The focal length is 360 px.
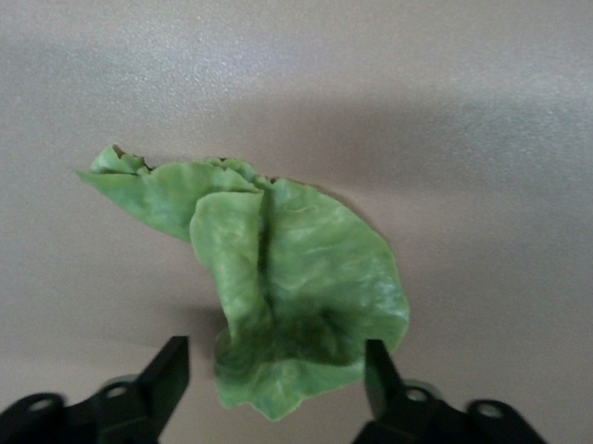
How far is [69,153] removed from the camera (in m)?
0.143

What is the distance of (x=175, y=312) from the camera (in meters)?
0.164

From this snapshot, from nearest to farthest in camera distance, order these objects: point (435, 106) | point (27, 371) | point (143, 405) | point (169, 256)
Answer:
point (143, 405) → point (435, 106) → point (169, 256) → point (27, 371)

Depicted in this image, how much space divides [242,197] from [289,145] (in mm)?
28

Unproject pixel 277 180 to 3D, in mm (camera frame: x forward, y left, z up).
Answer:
(141, 9, 18)

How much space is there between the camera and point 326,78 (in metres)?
0.130

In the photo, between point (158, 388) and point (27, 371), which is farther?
point (27, 371)

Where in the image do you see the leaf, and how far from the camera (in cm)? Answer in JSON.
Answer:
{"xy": [287, 287], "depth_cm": 15.0}

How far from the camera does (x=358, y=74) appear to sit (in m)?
0.130

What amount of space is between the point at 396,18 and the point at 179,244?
120 millimetres

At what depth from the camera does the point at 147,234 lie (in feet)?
0.501

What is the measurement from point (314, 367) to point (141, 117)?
13.0 centimetres

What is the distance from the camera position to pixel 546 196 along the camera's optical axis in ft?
0.464

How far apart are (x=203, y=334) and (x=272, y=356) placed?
0.035m

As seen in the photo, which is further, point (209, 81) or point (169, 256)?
point (169, 256)

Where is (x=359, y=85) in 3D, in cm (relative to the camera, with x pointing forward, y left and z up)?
(13.1, -2.2, 5.1)

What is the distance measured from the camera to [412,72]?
0.129 m

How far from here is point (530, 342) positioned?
0.163 meters
